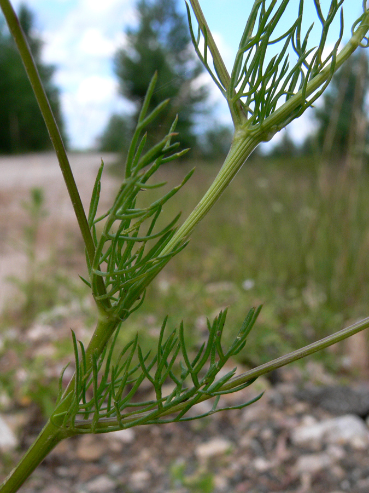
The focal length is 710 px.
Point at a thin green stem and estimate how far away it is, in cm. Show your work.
Position in the image: (217, 184)
Edge pixels: (164, 254), (250, 135)
Apparent span = √((250 - 164)² + (254 - 135)²) = 147 px
True span ≈ 2.6 cm
Depth = focal length × true span / apparent span = 710 × 2.6 / 147 = 12.6 cm
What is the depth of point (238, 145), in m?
0.129
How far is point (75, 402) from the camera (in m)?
0.124
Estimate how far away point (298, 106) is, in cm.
12.9
